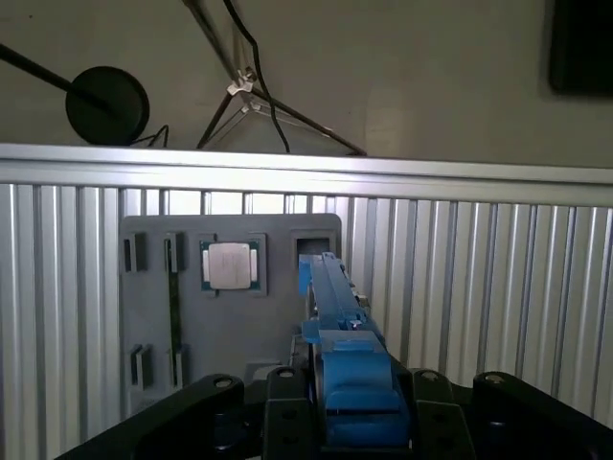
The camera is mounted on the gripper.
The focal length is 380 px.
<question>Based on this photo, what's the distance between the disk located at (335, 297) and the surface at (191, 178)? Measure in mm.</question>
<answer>My estimate is 243 millimeters.</answer>
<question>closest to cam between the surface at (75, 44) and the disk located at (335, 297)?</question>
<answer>Closer: the disk located at (335, 297)</answer>
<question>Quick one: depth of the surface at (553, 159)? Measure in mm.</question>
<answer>Roughly 1193 millimeters from the viewpoint.</answer>
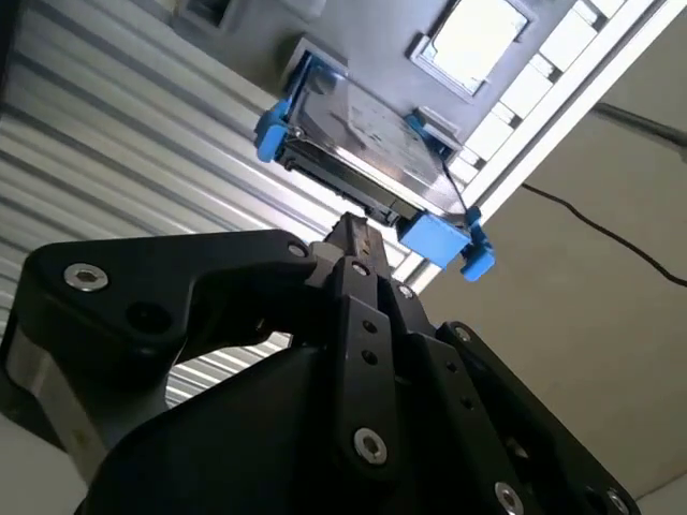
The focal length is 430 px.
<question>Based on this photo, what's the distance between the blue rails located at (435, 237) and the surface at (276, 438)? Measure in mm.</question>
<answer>My estimate is 133 millimeters.</answer>
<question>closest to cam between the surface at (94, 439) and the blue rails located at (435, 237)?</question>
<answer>Closer: the surface at (94, 439)</answer>
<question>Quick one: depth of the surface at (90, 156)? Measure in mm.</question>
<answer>Roughly 328 millimeters from the viewpoint.</answer>
